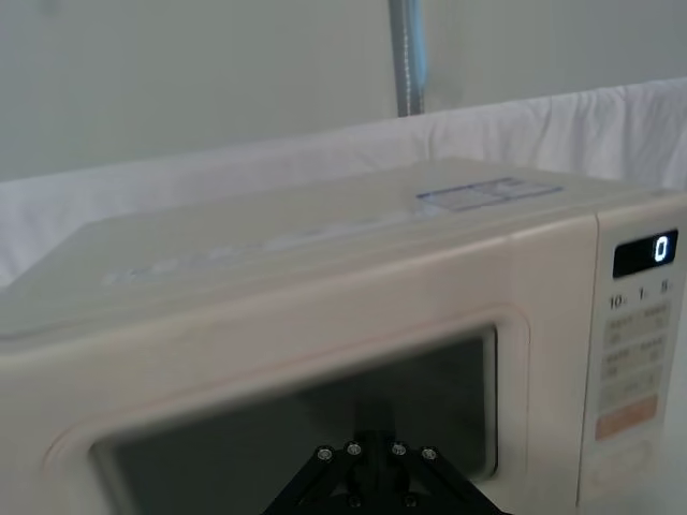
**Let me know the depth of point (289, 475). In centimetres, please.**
around 24.0 cm

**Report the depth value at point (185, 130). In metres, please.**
around 0.715 m

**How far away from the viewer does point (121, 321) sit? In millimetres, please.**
around 189 mm

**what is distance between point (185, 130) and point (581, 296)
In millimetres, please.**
around 662 mm

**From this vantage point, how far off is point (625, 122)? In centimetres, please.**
around 68.4 cm

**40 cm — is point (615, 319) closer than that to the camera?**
yes

